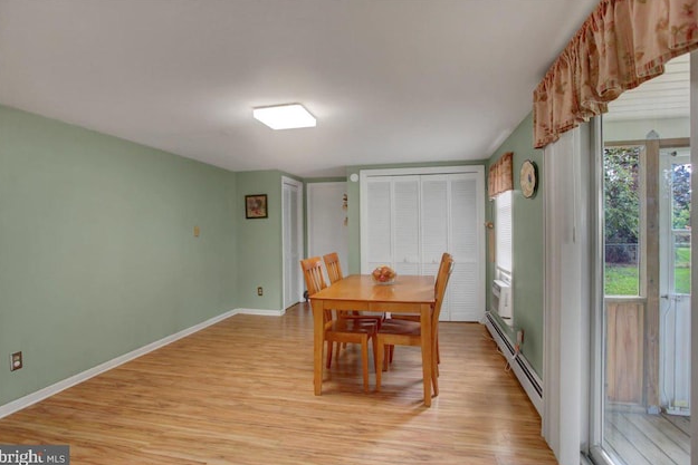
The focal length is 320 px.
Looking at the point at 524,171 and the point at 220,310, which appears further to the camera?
the point at 220,310

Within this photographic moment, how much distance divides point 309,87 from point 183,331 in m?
3.44

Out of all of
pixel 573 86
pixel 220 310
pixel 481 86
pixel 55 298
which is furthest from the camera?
pixel 220 310

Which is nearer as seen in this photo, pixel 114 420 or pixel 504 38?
pixel 504 38

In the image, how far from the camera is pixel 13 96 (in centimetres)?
216

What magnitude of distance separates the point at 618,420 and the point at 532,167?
1678 millimetres

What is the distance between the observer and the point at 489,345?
359 cm

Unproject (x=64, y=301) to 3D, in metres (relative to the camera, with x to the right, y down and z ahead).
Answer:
(-2.38, 0.58, 2.68)

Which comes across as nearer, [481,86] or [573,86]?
[573,86]

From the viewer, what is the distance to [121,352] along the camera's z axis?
318cm

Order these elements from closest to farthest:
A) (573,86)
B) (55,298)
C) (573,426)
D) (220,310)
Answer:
(573,86) < (573,426) < (55,298) < (220,310)

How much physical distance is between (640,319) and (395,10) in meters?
1.78

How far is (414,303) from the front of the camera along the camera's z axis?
243cm

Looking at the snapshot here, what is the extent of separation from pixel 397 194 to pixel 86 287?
12.0 ft

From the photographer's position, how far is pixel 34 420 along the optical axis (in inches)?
87.5

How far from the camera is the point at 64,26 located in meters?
1.43

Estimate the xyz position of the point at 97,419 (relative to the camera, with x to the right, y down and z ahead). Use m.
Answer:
(-1.75, 1.31, 2.23)

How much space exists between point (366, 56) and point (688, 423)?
207 centimetres

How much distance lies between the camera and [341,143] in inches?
138

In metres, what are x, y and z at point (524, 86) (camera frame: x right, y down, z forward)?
(1.16, -0.97, 2.11)

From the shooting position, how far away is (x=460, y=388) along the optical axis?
2627mm

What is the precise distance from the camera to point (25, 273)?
2.41 meters

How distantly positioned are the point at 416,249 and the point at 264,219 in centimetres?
239
